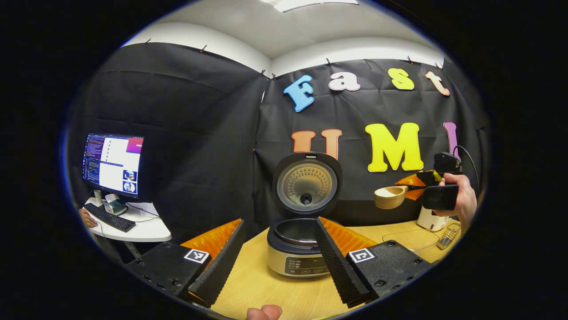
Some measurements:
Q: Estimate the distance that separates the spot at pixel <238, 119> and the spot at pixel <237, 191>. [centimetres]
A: Approximately 56 centimetres.
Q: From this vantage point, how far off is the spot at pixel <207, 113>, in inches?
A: Approximately 29 inches.
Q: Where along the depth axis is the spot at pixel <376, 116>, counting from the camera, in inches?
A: Approximately 25 inches.
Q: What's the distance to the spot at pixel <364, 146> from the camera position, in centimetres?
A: Approximately 66 centimetres.
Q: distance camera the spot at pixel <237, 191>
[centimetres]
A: Approximately 85 centimetres.
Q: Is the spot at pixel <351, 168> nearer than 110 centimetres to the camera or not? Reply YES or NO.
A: YES.
